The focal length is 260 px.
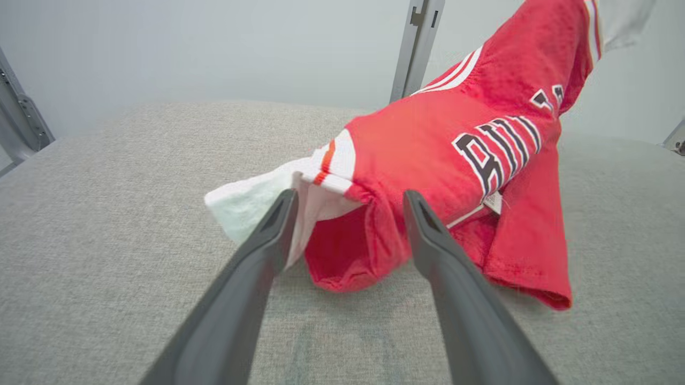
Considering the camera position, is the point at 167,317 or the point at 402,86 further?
the point at 402,86

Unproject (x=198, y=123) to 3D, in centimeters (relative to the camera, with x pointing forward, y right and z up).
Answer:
(32.5, -18.2, 7.7)

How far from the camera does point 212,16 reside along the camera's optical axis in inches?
22.35

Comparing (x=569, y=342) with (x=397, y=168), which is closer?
(x=397, y=168)

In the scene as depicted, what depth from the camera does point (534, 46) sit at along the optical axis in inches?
8.00

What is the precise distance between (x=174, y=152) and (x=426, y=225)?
0.281 m

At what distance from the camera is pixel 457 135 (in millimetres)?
164

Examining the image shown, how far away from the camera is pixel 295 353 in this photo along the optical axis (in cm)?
14.7

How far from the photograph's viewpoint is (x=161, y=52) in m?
0.603

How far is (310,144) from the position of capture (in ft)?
0.989

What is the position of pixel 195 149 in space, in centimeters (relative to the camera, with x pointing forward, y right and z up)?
(27.8, -15.9, 3.8)

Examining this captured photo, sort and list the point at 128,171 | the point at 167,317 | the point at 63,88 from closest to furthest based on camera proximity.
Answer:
the point at 167,317, the point at 128,171, the point at 63,88

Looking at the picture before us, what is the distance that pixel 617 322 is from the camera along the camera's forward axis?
17.5 cm

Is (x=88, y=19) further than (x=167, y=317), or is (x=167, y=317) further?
(x=88, y=19)

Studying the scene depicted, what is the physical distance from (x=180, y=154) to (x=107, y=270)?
0.135m

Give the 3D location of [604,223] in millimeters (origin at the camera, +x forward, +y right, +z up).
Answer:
(248, 258, -38)

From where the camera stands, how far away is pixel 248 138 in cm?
30.3

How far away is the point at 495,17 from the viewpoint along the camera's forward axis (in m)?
0.597

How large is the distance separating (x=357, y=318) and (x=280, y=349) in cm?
4.8

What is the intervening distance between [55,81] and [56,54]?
7.5cm

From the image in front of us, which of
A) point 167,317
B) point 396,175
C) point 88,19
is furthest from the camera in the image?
point 88,19

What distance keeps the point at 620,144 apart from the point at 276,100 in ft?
2.394

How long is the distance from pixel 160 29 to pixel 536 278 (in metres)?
0.798
